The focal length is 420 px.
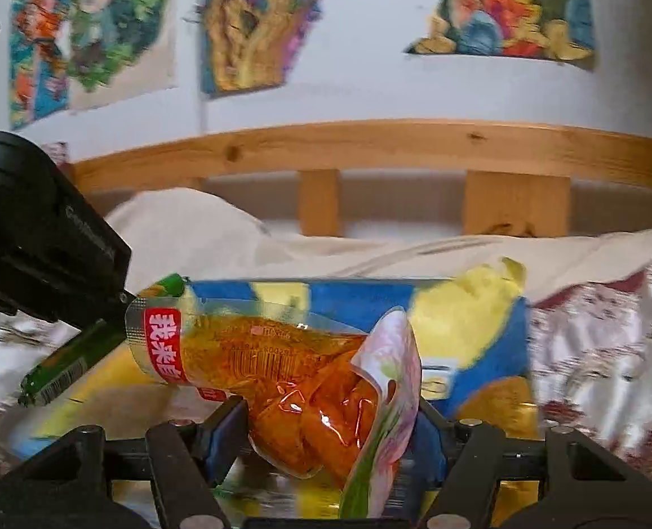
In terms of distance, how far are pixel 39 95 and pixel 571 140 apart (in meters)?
0.917

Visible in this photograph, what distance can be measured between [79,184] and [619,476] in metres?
0.739

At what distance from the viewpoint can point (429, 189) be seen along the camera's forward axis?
46.3 centimetres

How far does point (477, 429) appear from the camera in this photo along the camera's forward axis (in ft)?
0.291

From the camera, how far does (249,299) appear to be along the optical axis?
393 mm

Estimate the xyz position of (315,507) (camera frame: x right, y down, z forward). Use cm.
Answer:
(-0.5, 10.8, 16.7)

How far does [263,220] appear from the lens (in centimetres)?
52.3

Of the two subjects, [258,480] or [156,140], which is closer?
[258,480]

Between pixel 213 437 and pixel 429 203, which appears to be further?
pixel 429 203

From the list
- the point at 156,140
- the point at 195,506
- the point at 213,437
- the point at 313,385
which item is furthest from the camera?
the point at 156,140

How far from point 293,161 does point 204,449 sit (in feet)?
1.393

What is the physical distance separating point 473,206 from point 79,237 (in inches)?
15.52

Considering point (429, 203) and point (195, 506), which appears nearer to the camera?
point (195, 506)

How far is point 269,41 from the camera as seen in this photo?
51.4 cm

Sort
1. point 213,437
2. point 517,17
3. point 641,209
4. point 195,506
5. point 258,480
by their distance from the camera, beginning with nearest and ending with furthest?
1. point 195,506
2. point 213,437
3. point 258,480
4. point 641,209
5. point 517,17

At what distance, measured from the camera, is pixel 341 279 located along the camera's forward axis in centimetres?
37.1

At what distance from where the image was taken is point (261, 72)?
530 millimetres

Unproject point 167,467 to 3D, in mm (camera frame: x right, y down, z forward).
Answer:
(-30, 38, 69)

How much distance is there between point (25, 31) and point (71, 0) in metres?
0.176

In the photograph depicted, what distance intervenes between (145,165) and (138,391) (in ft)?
1.248

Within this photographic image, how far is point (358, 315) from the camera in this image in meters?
0.347

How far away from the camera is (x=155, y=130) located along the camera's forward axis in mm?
606

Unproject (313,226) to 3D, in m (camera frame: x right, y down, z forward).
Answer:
(-0.015, -0.045, 0.497)
